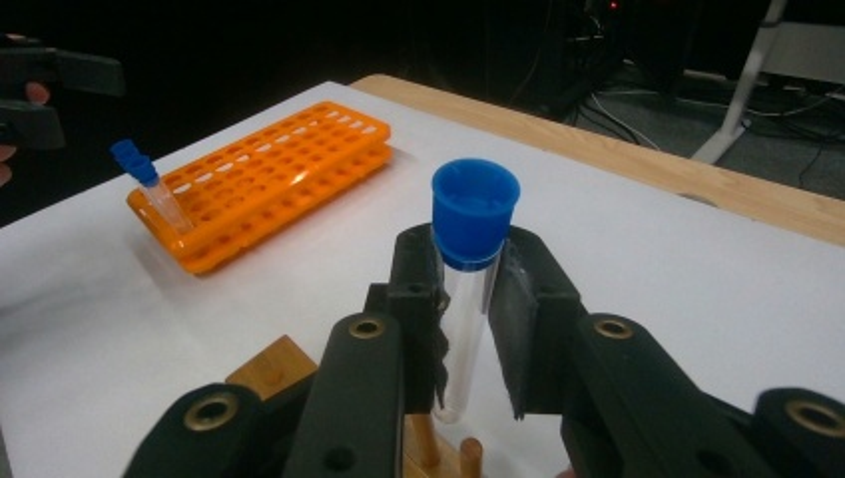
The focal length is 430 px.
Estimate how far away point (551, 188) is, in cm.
42.4
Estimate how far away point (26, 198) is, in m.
0.78
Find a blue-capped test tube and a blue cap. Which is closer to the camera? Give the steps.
Blue-capped test tube: pixel (136, 164), depth: about 31.4 cm
Blue cap: pixel (473, 184), depth: about 7.9 cm
Depths: 7.9 < 31.4
Closer: blue cap
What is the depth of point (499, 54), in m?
1.57
